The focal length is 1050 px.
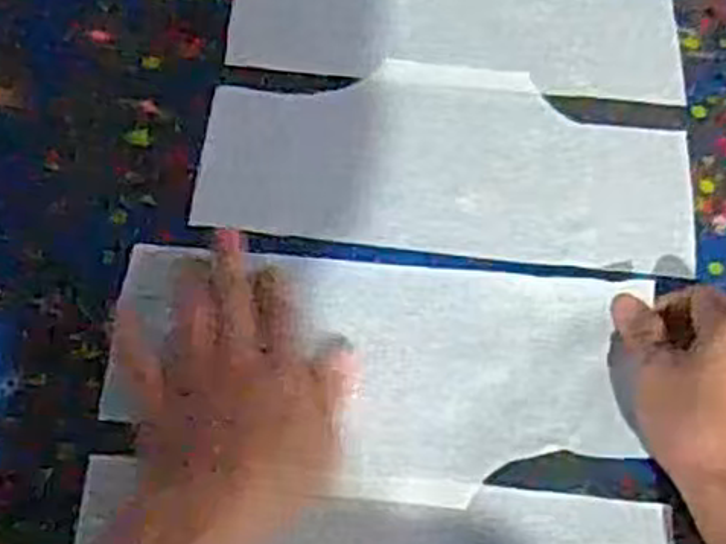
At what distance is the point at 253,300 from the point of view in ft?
1.80

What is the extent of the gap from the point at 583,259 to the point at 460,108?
0.402 feet

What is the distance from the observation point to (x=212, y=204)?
59.4cm

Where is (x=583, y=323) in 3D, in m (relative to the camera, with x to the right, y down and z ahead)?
(0.120, 0.028, 0.567)

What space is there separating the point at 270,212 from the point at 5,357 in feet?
0.53

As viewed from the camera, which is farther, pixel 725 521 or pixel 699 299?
pixel 699 299

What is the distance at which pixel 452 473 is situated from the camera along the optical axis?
525 mm

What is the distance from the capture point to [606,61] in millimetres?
675

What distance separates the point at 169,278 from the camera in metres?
0.56

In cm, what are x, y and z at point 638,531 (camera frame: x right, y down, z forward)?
(13.7, 12.8, 51.1)

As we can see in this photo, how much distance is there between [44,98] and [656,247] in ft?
1.21

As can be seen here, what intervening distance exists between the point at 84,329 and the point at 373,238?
0.542ft

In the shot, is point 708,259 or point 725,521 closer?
point 725,521

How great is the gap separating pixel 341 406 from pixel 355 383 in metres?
0.01

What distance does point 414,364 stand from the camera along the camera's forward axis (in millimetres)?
554

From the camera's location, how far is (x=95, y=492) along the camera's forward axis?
0.50 metres

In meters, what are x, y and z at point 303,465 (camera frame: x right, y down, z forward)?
(-0.029, 0.096, 0.515)

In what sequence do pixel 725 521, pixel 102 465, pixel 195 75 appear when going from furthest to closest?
pixel 195 75, pixel 102 465, pixel 725 521

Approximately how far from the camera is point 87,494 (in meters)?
0.50

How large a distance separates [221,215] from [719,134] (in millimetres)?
306

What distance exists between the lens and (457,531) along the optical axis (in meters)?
0.51

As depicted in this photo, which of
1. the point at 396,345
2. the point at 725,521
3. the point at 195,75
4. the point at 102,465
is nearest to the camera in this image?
the point at 725,521

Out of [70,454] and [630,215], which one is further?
[630,215]
